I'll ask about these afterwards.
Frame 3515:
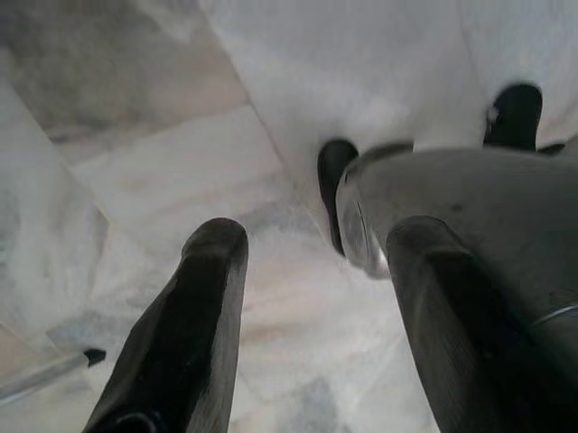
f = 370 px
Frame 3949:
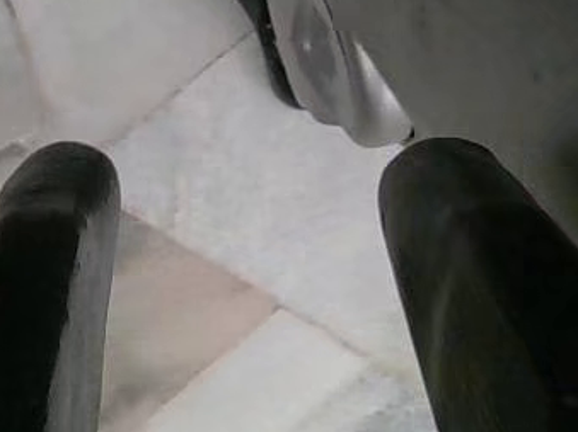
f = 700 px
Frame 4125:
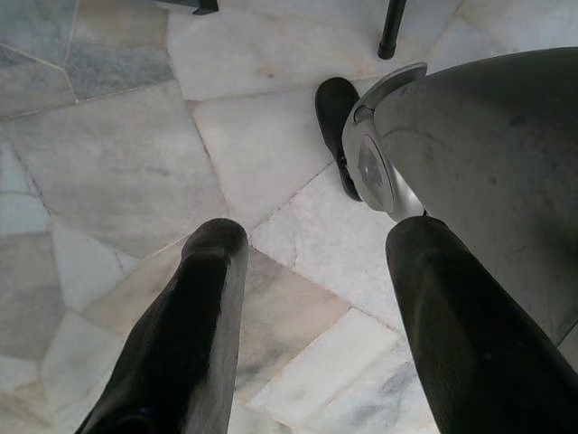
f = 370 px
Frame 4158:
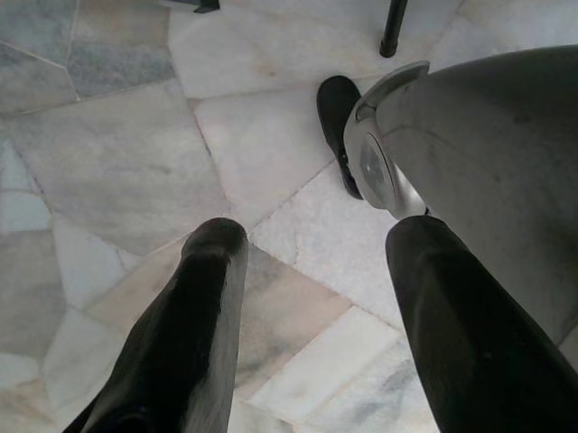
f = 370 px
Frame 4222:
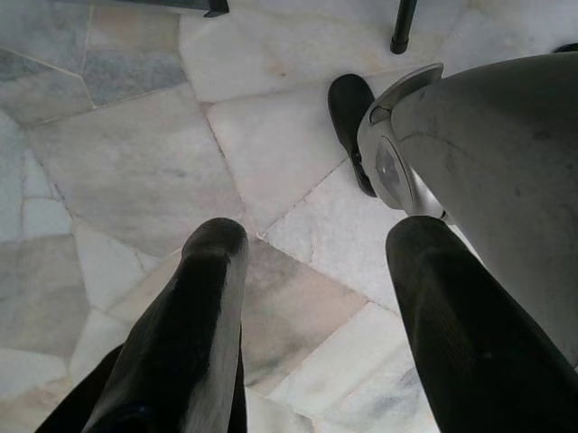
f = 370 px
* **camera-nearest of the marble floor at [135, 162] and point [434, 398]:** Point [434, 398].
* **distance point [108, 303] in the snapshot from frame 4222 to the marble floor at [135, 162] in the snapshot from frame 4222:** 307 mm.
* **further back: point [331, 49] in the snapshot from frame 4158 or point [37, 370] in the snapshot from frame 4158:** Point [37, 370] in the snapshot from frame 4158.
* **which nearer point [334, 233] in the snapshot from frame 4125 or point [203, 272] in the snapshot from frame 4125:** Point [203, 272] in the snapshot from frame 4125.
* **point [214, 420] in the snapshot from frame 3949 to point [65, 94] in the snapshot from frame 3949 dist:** 369 mm.
